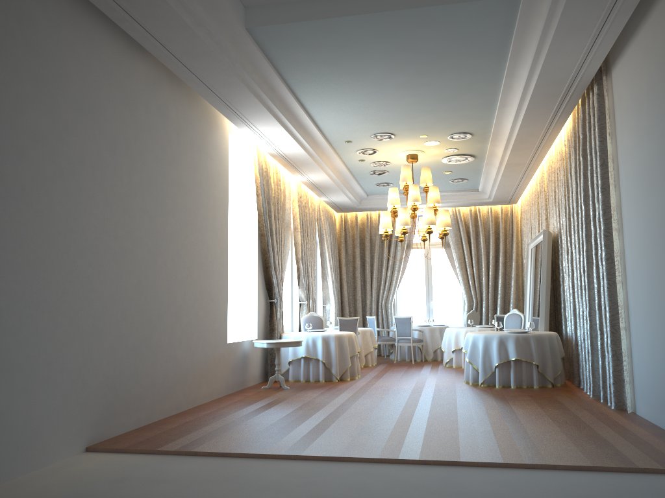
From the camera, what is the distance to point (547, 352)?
356 inches

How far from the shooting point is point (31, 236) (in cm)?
471

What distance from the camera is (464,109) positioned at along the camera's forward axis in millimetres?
8960

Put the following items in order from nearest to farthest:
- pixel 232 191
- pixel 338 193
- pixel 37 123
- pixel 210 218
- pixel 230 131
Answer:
pixel 37 123 → pixel 210 218 → pixel 230 131 → pixel 232 191 → pixel 338 193

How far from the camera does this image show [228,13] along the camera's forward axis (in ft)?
19.4

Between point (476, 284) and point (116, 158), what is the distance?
11511 millimetres

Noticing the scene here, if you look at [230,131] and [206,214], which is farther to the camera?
[230,131]

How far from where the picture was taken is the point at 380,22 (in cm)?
622

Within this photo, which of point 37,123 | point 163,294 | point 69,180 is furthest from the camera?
point 163,294

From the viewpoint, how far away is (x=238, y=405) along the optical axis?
7.61 meters

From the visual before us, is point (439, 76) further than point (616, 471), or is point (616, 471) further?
point (439, 76)

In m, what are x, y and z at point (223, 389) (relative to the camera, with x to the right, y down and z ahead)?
(-1.61, 2.08, 8.52)

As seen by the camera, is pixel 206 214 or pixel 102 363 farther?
pixel 206 214

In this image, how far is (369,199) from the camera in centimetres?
1558

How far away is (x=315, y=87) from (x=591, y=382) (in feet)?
18.2

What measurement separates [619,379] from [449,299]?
1550cm

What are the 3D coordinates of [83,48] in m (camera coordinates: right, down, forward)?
(-2.37, -1.91, 5.48)

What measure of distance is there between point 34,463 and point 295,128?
6124 millimetres

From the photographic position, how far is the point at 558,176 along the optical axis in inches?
399

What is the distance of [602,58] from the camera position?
6.58 m

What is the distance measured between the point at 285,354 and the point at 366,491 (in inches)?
254

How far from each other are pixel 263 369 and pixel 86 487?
618 centimetres

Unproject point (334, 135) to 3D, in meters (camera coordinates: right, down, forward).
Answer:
(0.04, -2.00, 10.19)
